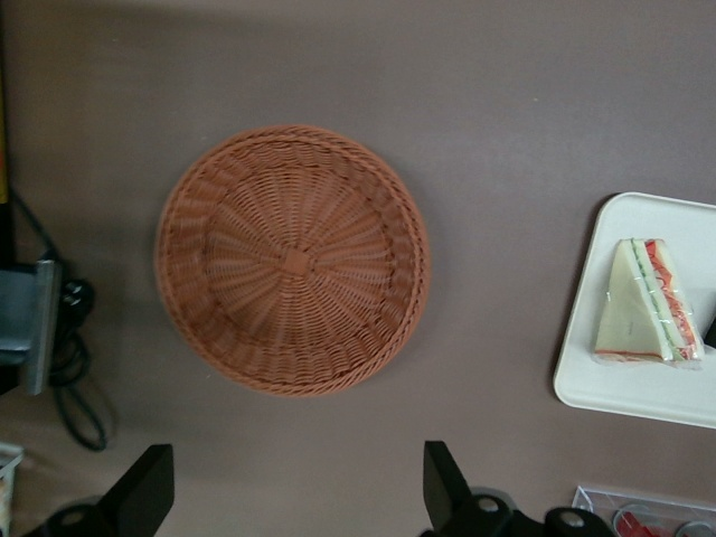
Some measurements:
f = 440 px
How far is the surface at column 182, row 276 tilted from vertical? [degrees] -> approx. 31 degrees
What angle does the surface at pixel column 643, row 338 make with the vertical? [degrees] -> approx. 2 degrees
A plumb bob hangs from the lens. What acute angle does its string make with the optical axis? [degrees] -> approx. 11 degrees
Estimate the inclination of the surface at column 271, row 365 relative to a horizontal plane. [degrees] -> approx. 55 degrees
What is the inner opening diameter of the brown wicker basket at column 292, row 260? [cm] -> approx. 27.2 cm
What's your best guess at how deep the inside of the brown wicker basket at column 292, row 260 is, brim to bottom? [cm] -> approx. 4.5 cm
